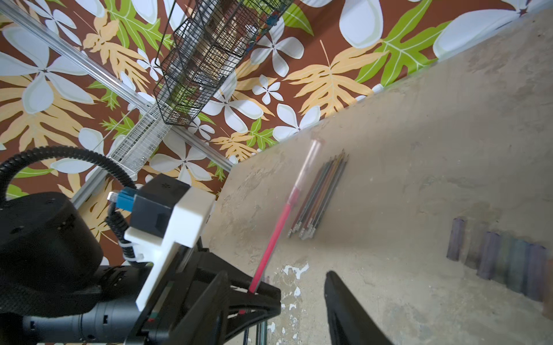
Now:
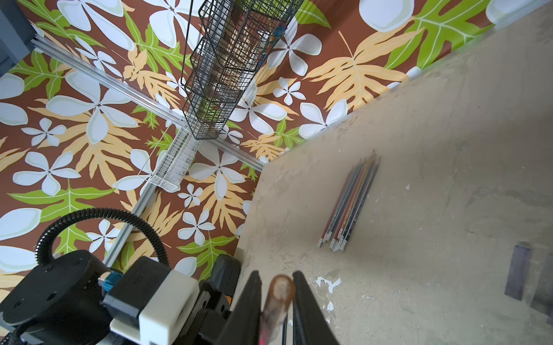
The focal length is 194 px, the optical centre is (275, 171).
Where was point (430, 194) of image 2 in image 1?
[390, 184]
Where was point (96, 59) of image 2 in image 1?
[49, 19]
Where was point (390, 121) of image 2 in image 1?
[358, 126]
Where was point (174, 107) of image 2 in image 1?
[140, 90]
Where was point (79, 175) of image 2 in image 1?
[3, 147]
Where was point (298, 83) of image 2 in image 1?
[278, 83]
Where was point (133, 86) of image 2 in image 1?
[94, 58]
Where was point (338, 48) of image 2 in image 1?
[318, 56]
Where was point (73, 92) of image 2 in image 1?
[11, 49]
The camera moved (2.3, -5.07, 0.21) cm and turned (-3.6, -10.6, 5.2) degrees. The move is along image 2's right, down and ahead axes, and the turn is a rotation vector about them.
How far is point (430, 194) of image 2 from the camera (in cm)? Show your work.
In image 1: (390, 184)
Lens distortion: small
Corrected for the turn = (390, 184) rotated by (3.6, 10.6, -5.2) degrees = (445, 159)
Disparity in y = 159 - 194 = -35 px
Pixels from centre = 159 - 171 = -12 px
Depth = (focal length * move down - pixels from centre * move ahead) / disparity = (194 * (-5.07) - (-12) * 0.21) / (-35) = (-983.58 - (-2.52)) / (-35) = -981.06 / (-35) = 28.0 cm
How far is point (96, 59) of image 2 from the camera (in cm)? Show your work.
In image 1: (49, 19)
Lens distortion: small, but non-square pixels can throw off triangulation
Depth ~ 70.3 cm
